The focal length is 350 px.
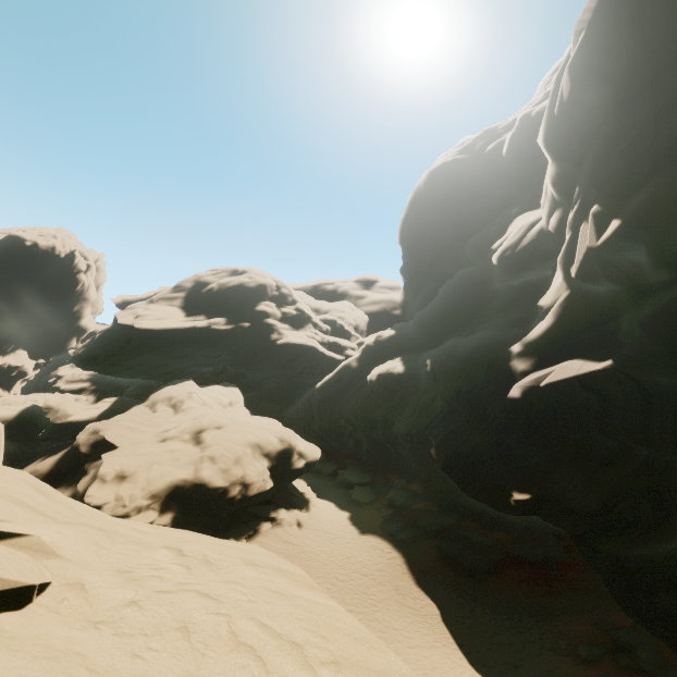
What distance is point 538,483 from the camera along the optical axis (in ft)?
59.8

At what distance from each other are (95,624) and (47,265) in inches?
2921

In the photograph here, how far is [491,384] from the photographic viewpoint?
25473mm

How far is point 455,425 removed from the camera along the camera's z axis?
27225mm

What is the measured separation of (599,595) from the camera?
67.2 feet

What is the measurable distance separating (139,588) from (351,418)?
38.0 m

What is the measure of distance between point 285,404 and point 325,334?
43.3ft

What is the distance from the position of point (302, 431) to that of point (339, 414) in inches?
301

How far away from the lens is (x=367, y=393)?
4151cm

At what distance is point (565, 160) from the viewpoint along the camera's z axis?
2005cm

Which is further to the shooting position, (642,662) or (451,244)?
(451,244)

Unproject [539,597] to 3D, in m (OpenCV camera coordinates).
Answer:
(11.88, 15.28, 20.60)

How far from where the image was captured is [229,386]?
126 feet

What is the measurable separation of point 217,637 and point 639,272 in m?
19.6

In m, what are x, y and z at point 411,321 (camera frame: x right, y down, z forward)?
(10.55, -2.42, 49.93)

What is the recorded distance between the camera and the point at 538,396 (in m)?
20.5

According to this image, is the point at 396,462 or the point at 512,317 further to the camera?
the point at 396,462

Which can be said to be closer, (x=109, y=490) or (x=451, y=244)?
(x=109, y=490)

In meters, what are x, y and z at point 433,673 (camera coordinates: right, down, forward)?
(4.00, 14.05, 14.66)

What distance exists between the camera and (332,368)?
2138 inches

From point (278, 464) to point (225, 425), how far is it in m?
5.27

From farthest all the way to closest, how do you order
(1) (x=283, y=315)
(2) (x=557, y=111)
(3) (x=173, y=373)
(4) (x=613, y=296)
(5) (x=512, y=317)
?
(1) (x=283, y=315) → (3) (x=173, y=373) → (5) (x=512, y=317) → (2) (x=557, y=111) → (4) (x=613, y=296)

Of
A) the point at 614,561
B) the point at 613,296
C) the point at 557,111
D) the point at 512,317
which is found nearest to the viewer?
the point at 614,561
